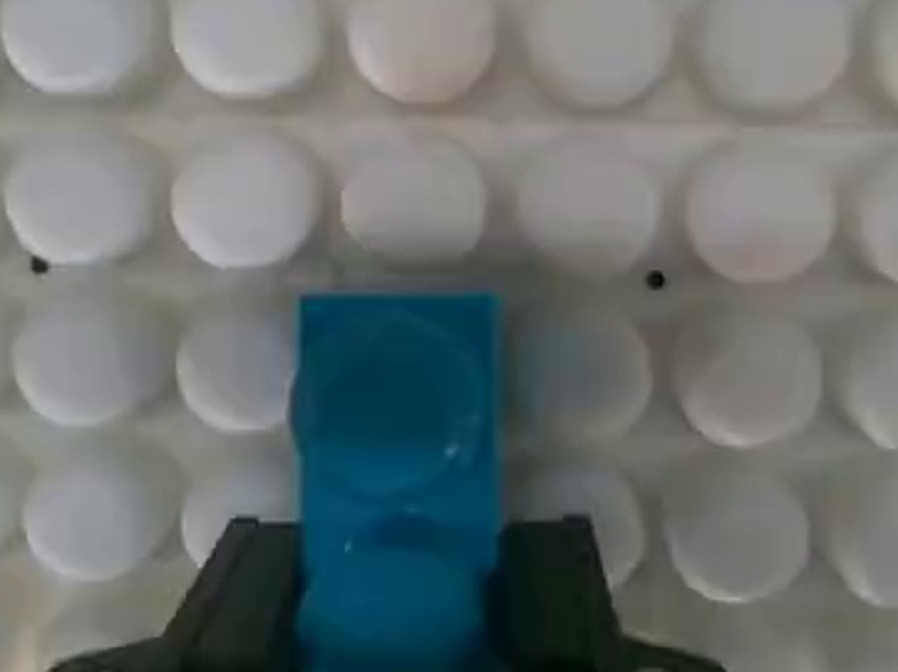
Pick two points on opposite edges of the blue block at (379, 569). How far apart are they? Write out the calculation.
Real span ≈ 2.6 cm
Opposite edges: (301, 569), (494, 569)
Span in the image = 494 - 301 = 193 px
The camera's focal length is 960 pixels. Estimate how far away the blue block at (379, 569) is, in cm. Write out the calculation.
Depth = focal length · real span / span in the image = 960 · 2.6 / 193 = 12.9 cm
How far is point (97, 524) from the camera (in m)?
0.185
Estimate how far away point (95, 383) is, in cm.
18.1
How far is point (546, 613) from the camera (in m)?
0.118
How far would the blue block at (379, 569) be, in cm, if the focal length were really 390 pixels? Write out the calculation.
Depth = focal length · real span / span in the image = 390 · 2.6 / 193 = 5.3 cm
